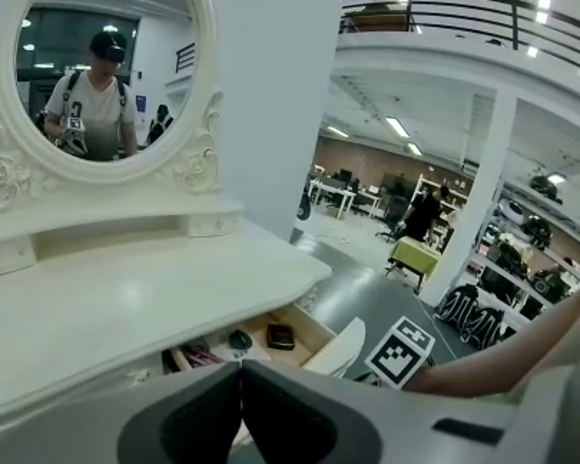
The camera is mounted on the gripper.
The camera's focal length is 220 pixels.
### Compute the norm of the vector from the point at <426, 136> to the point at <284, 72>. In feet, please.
16.1

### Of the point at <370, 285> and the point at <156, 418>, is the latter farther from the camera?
no

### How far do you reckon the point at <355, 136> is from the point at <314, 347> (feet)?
19.6

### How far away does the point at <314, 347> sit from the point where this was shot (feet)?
1.6

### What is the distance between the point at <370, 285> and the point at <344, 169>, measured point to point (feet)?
13.0

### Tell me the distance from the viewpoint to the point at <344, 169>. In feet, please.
18.8

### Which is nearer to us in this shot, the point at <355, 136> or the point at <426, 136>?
point at <426, 136>

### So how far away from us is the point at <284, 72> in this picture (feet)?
2.5

